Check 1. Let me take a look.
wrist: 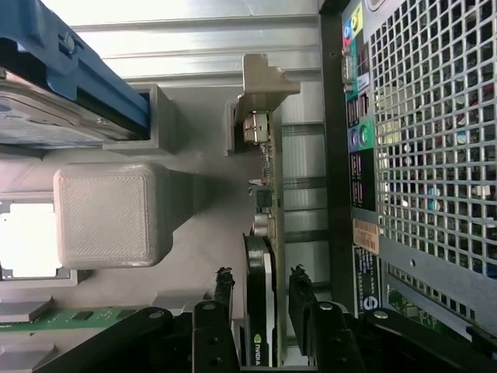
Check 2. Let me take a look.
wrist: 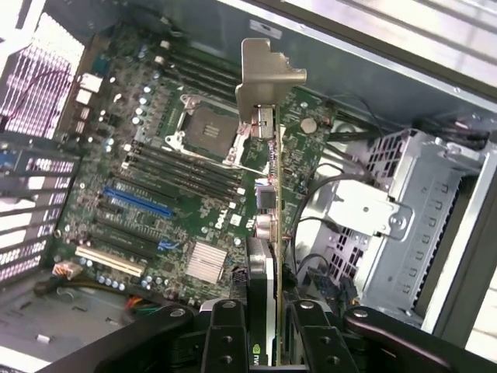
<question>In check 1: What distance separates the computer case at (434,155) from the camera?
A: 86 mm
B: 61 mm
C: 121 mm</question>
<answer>C</answer>
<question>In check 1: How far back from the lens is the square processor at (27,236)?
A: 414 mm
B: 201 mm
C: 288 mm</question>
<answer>B</answer>
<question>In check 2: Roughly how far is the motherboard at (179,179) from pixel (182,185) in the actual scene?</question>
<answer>9 mm</answer>
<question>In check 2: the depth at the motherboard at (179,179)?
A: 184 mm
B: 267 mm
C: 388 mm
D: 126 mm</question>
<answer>C</answer>
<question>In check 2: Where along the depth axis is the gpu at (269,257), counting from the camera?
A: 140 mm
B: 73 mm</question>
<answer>A</answer>
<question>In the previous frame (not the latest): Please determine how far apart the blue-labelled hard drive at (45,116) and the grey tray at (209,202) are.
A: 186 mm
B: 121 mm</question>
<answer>B</answer>
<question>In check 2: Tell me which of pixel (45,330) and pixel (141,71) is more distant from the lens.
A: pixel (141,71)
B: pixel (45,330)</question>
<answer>A</answer>
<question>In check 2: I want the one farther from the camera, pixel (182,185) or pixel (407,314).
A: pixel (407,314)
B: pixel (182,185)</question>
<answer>B</answer>
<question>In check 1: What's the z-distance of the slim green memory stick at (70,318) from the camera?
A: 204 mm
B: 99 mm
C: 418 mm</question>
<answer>A</answer>
